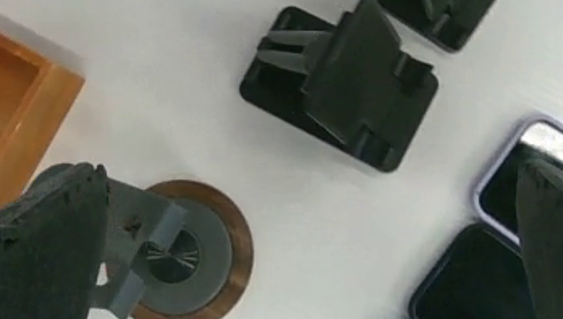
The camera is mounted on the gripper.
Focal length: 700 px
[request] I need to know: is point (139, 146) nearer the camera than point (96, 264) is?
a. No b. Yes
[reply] a.
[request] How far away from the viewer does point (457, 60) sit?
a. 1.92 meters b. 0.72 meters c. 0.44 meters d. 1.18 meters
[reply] c.
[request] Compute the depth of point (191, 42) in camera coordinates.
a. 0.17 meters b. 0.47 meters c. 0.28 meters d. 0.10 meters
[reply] b.
